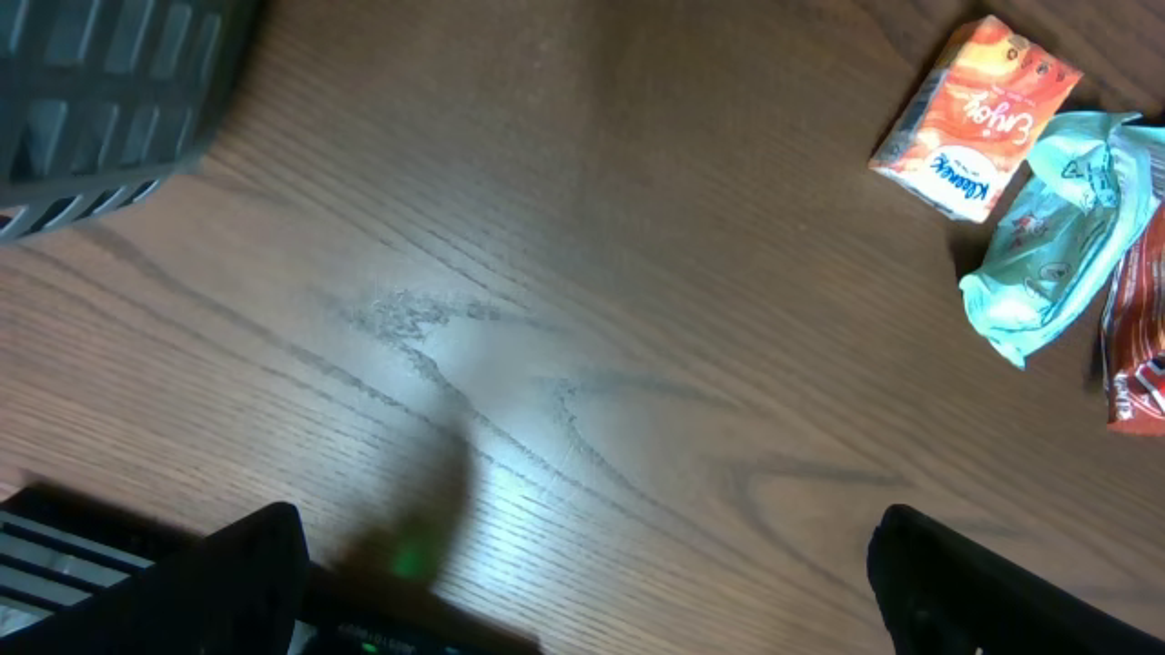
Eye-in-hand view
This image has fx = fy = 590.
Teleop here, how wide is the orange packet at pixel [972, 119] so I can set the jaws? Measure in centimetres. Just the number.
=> 5.5
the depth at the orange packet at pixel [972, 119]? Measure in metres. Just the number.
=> 0.255
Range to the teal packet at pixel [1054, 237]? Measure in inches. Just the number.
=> 10.8
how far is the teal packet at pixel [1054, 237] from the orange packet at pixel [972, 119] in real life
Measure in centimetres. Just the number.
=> 7.3
